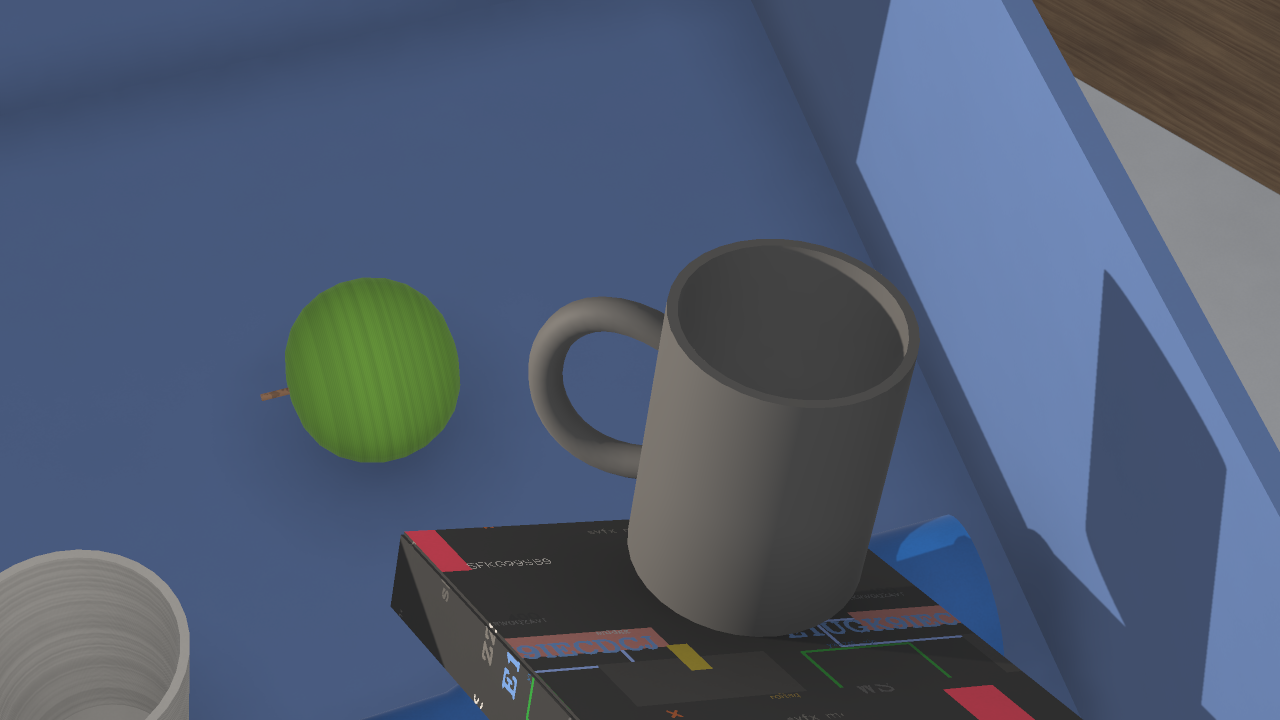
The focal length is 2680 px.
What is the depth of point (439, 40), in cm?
109.9
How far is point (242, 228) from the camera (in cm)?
104.0
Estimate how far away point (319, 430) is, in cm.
93.8
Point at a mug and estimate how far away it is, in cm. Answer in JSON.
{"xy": [737, 457], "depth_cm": 71.7}
